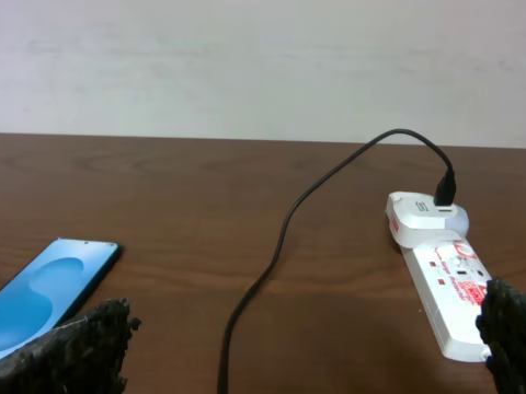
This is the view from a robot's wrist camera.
Estimate how much forward motion is left before the fingertips draw level with the phone. Measure in cm. No need to be exact. Tell me briefly.
Close to 16 centimeters.
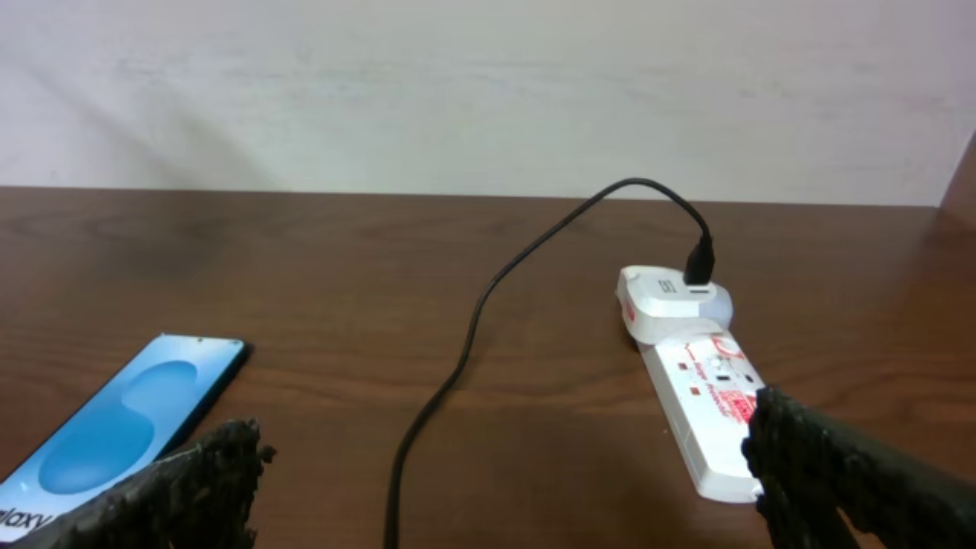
Estimate how much forward motion is left before the fingertips draw level with the phone. Measure in cm. No need to be exact. Tell me briefly.
Close to 16 centimeters.
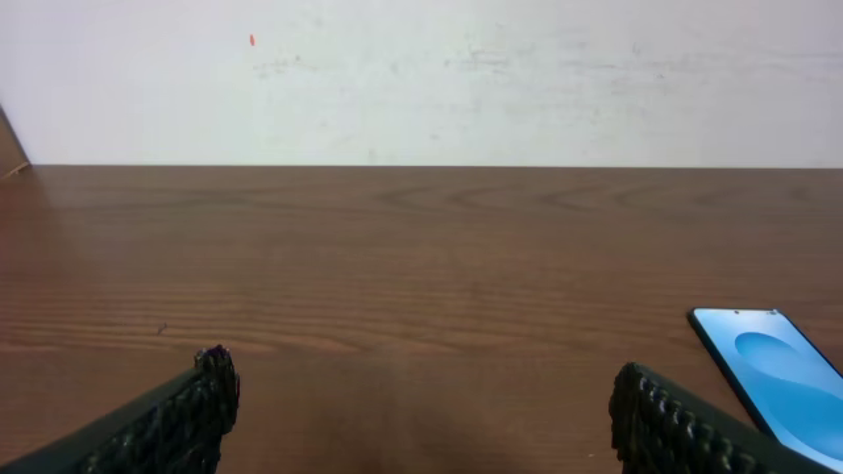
Estimate how much forward motion is left before the fingertips draw level with the phone. Measure in cm. No need to be exact. Tell me briefly.
Close to 15 centimeters.
